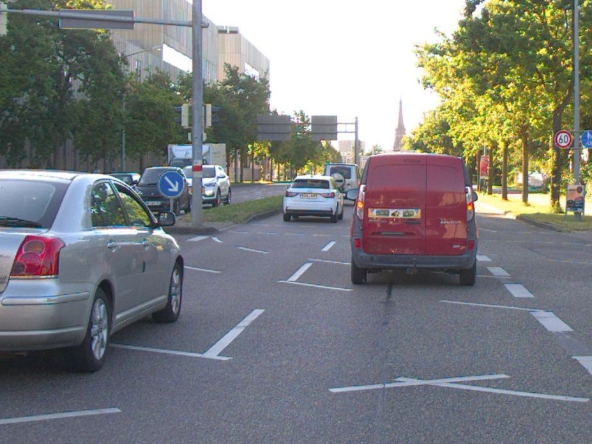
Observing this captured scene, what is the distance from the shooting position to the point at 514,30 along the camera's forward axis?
36.7 meters

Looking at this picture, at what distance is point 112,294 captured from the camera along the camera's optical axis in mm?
8129

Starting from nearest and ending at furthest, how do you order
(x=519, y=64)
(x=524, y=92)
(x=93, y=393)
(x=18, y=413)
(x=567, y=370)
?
(x=18, y=413)
(x=93, y=393)
(x=567, y=370)
(x=519, y=64)
(x=524, y=92)

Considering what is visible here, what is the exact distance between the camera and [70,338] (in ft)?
23.9

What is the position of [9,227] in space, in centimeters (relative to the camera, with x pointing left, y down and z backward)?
(184, 2, -697)

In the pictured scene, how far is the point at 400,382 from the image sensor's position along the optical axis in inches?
291

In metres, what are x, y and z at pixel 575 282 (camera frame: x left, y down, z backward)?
(-3.96, 0.83, -14.39)

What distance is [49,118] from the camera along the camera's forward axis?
2300 inches

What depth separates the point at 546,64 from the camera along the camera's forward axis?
37.7 meters

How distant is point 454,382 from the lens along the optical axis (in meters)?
7.36

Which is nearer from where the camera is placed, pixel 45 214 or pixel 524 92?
pixel 45 214

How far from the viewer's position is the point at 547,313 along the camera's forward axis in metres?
11.1

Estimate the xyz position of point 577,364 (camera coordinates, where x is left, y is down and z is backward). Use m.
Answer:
(-2.22, 1.08, -8.04)

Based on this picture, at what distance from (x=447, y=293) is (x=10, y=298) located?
740 centimetres

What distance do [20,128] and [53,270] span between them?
54.6 metres

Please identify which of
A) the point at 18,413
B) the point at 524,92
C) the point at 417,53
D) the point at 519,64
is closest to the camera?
the point at 18,413

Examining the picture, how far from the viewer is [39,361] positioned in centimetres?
750

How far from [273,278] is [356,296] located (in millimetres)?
2264

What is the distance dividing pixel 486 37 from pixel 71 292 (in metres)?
32.9

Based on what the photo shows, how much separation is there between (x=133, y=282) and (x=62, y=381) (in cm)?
151

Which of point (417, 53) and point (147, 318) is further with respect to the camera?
point (417, 53)

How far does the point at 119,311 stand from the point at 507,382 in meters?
3.17

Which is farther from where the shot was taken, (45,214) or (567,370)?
(567,370)
